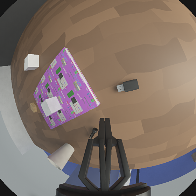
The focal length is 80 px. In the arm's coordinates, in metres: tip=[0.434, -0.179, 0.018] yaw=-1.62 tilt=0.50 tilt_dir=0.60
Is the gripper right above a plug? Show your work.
Plug: at (128, 86)
Where the gripper would land: (107, 114)
Gap right in the image ~ 0.036 m
Gap up in the image ~ 0.063 m
Image right, in the arm's axes = (cos(yaw), sin(yaw)) = (cos(-1.62), sin(-1.62)) = (-0.049, -0.999)
Image up, in the arm's axes = (-sin(yaw), cos(yaw)) = (0.999, -0.049)
Move = gap right * image right + gap up * image up = 0.036 * (-0.049, -0.999) + 0.063 * (0.999, -0.049) = (0.061, -0.039) m
Goal = tip + move = (0.434, -0.179) + (0.061, -0.039) = (0.495, -0.218) m
Length of the move = sqrt(0.061**2 + (-0.039)**2) = 0.072 m
Lined up (within 0.02 m)? 0.072 >= 0.02, so no
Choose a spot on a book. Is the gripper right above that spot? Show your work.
Book: at (65, 90)
Where the gripper would land: (107, 114)
Gap right in the image ~ -0.099 m
Gap up in the image ~ 0.045 m
Image right, in the arm's axes = (cos(yaw), sin(yaw)) = (cos(-1.62), sin(-1.62)) = (-0.049, -0.999)
Image up, in the arm's axes = (-sin(yaw), cos(yaw)) = (0.999, -0.049)
Move = gap right * image right + gap up * image up = -0.099 * (-0.049, -0.999) + 0.045 * (0.999, -0.049) = (0.050, 0.097) m
Goal = tip + move = (0.434, -0.179) + (0.050, 0.097) = (0.484, -0.082) m
Length of the move = sqrt(0.050**2 + 0.097**2) = 0.109 m
Lined up (within 0.02 m)? 0.109 >= 0.02, so no
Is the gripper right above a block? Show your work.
Block: at (50, 106)
Where the gripper would land: (107, 114)
Gap right in the image ~ -0.126 m
Gap up in the image ~ 0.012 m
Image right, in the arm's axes = (cos(yaw), sin(yaw)) = (cos(-1.62), sin(-1.62)) = (-0.049, -0.999)
Image up, in the arm's axes = (-sin(yaw), cos(yaw)) = (0.999, -0.049)
Move = gap right * image right + gap up * image up = -0.126 * (-0.049, -0.999) + 0.012 * (0.999, -0.049) = (0.018, 0.125) m
Goal = tip + move = (0.434, -0.179) + (0.018, 0.125) = (0.452, -0.054) m
Length of the move = sqrt(0.018**2 + 0.125**2) = 0.126 m
Lined up (within 0.02 m)? 0.126 >= 0.02, so no
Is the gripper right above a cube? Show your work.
Cube: at (31, 62)
Where the gripper would land: (107, 114)
Gap right in the image ~ -0.250 m
Gap up in the image ~ 0.140 m
Image right, in the arm's axes = (cos(yaw), sin(yaw)) = (cos(-1.62), sin(-1.62)) = (-0.049, -0.999)
Image up, in the arm's axes = (-sin(yaw), cos(yaw)) = (0.999, -0.049)
Move = gap right * image right + gap up * image up = -0.250 * (-0.049, -0.999) + 0.140 * (0.999, -0.049) = (0.152, 0.243) m
Goal = tip + move = (0.434, -0.179) + (0.152, 0.243) = (0.586, 0.064) m
Length of the move = sqrt(0.152**2 + 0.243**2) = 0.287 m
Lined up (within 0.02 m)? 0.287 >= 0.02, so no
